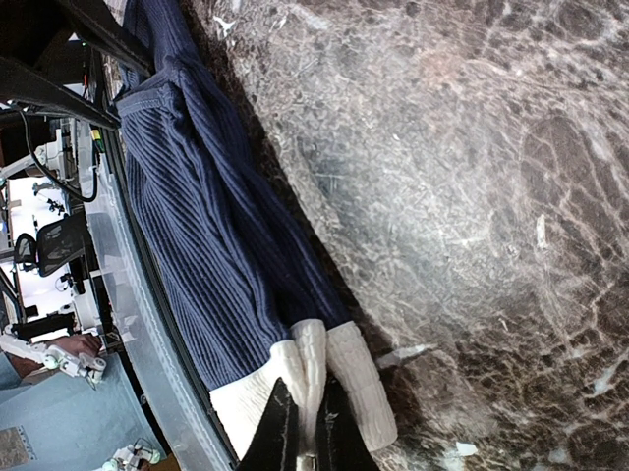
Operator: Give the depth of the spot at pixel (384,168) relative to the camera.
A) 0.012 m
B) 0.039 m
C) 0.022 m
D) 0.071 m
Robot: D
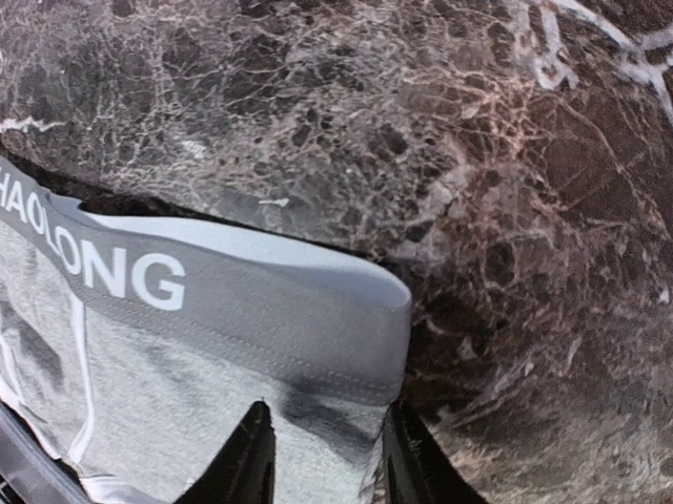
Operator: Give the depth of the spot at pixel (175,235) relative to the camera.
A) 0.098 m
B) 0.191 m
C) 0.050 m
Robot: A
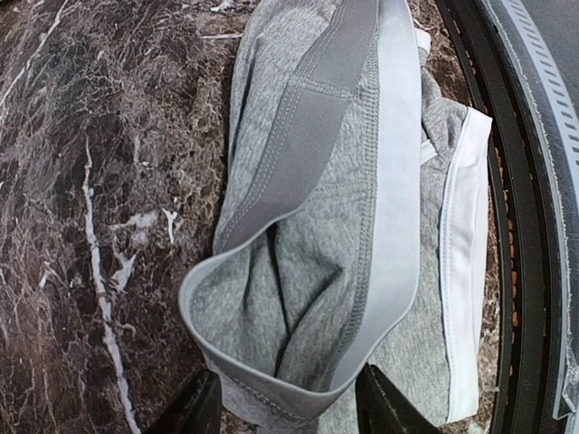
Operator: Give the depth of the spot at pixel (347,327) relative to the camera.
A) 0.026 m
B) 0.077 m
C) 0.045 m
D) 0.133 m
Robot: D
